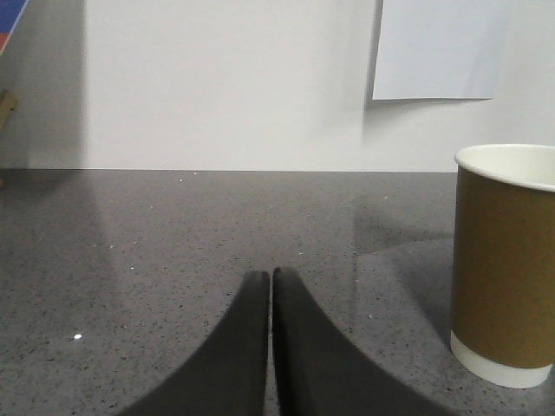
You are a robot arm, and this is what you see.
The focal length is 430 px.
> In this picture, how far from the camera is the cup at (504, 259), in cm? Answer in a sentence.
Along the camera's viewing axis, the cup at (504, 259) is 23.1 centimeters out.
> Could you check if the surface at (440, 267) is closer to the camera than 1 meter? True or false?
True
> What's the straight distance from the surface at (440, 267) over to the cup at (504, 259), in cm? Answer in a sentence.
The direct distance between the surface at (440, 267) and the cup at (504, 259) works out to 16.5 centimeters.
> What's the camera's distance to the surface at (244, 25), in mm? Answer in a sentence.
Seen from the camera, the surface at (244, 25) lies at a depth of 605 millimeters.
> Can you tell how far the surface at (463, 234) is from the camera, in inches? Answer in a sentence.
The surface at (463, 234) appears at a camera distance of 9.9 inches.
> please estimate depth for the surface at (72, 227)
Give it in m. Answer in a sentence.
The surface at (72, 227) has a depth from the camera of 0.479 meters.
